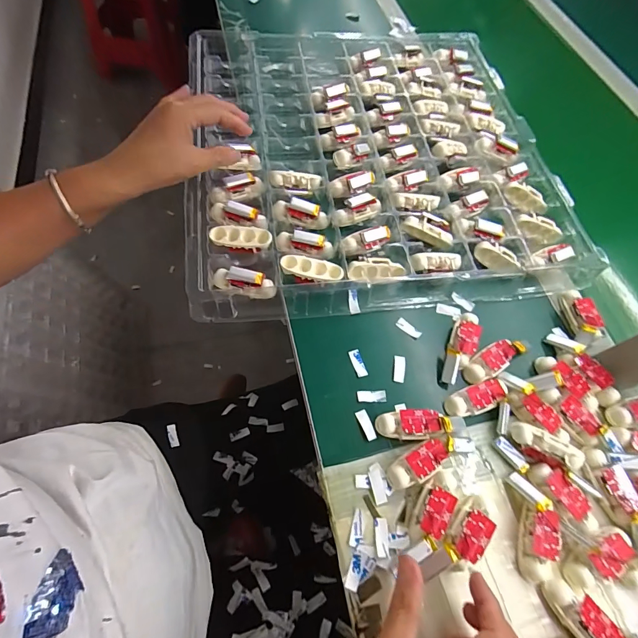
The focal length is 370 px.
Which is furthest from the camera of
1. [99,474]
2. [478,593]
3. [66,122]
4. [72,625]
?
[66,122]

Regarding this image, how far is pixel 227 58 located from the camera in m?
0.56

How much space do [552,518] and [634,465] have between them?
0.314 feet

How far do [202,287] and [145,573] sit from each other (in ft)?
0.82

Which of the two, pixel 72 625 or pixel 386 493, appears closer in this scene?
pixel 72 625

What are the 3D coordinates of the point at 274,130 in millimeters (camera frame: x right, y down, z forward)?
(-63, -266, 507)

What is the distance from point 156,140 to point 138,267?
94.2 centimetres

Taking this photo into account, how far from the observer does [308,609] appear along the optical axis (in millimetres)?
417

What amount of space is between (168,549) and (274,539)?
25.2 centimetres

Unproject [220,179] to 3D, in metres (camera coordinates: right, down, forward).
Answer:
(-0.124, -0.174, 0.451)

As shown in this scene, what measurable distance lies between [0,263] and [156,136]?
0.604 feet

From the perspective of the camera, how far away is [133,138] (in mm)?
348

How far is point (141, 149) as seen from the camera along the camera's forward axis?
34.0 cm

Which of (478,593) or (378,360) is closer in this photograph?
(478,593)

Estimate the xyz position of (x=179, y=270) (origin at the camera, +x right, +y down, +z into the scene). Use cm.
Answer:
(-47.5, -16.6, 123.2)

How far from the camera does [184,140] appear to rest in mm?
350

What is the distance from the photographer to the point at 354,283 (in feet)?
1.24

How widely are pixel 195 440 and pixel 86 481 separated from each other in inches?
5.63

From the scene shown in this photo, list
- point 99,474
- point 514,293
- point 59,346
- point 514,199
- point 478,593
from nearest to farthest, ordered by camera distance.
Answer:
point 478,593
point 99,474
point 514,293
point 514,199
point 59,346

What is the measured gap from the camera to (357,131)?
481 millimetres

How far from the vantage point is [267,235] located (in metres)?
0.39

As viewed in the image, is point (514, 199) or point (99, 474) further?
point (514, 199)

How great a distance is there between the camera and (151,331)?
3.639 ft
